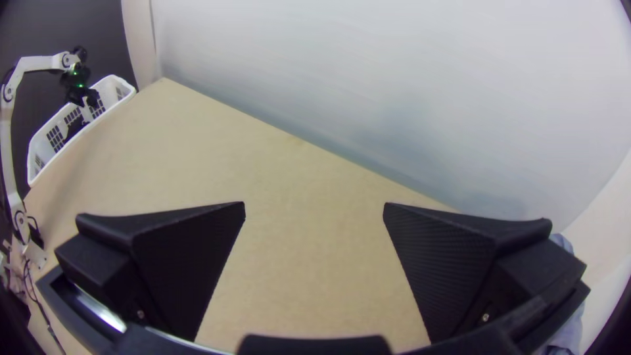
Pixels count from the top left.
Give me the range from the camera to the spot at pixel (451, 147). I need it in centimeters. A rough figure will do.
48 centimeters

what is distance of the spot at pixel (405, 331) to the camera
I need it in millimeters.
245 millimeters

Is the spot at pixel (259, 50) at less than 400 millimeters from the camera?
no

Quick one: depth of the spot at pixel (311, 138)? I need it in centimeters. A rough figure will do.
68 centimeters

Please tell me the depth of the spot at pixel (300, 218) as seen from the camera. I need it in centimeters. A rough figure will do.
38 centimeters

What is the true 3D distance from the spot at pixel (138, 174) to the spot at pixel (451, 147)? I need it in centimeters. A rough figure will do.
72 centimeters

